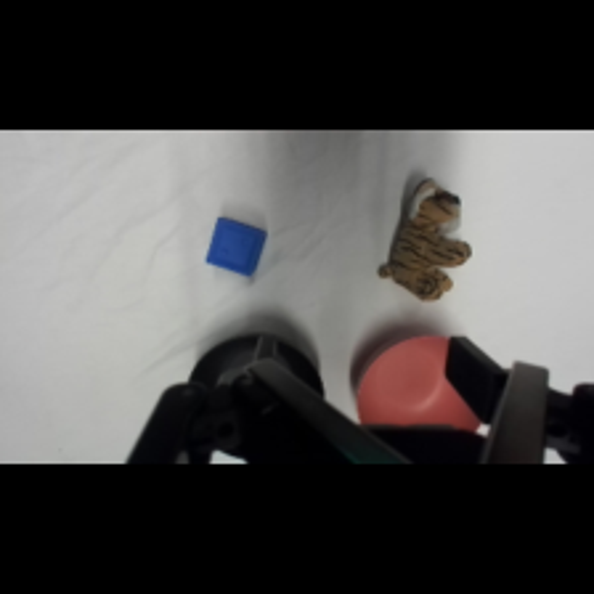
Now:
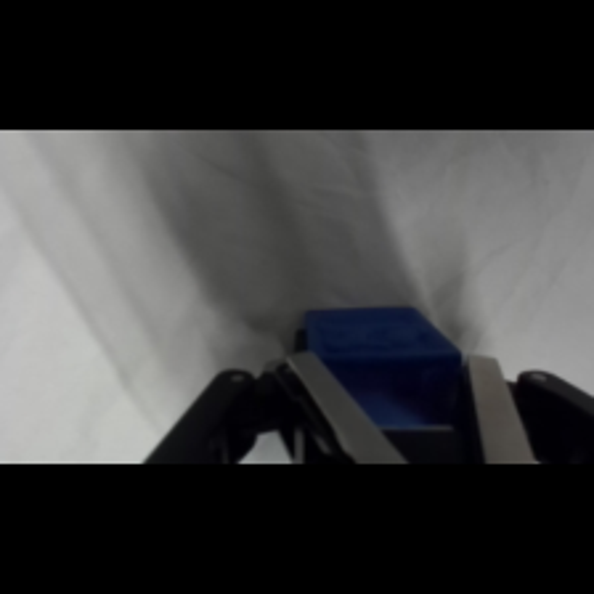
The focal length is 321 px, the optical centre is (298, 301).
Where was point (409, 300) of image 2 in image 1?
[264, 228]
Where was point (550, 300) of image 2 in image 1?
[313, 248]
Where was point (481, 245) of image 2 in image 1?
[294, 217]
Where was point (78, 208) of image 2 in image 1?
[160, 147]
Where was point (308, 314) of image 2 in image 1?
[226, 217]
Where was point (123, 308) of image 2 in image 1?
[159, 188]
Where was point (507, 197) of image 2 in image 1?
[306, 204]
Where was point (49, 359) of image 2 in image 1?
[121, 196]
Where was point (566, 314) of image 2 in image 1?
[318, 255]
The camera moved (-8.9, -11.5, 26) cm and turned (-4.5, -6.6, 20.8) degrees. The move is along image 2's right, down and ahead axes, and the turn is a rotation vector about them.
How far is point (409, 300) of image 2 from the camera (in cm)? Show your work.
Match in image 1: (264, 228)
Lens distortion: small
Corrected for the turn = (264, 228) rotated by (4.5, 6.6, -20.8) degrees = (272, 213)
Disparity in x = 272 − 409 = -137 px
Pixels from centre = 272 − 298 = -26 px
Depth = (focal length × move right − pixels from centre × move ahead) ÷ disparity = (321 × (-8.9) − (-26) × 26) ÷ (-137) = (-2856.9 − (-676)) ÷ (-137) = -2180.9 ÷ (-137) = 15.9 cm
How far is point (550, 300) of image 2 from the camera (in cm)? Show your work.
Match in image 1: (313, 248)
Lens distortion: small
Corrected for the turn = (313, 248) rotated by (4.5, 6.6, -20.8) degrees = (325, 213)
Disparity in x = 325 − 550 = -225 px
Pixels from centre = 325 − 298 = 27 px
Depth = (focal length × move right − pixels from centre × move ahead) ÷ disparity = (321 × (-8.9) − 27 × 26) ÷ (-225) = (-2856.9 − 702) ÷ (-225) = -3558.9 ÷ (-225) = 15.8 cm
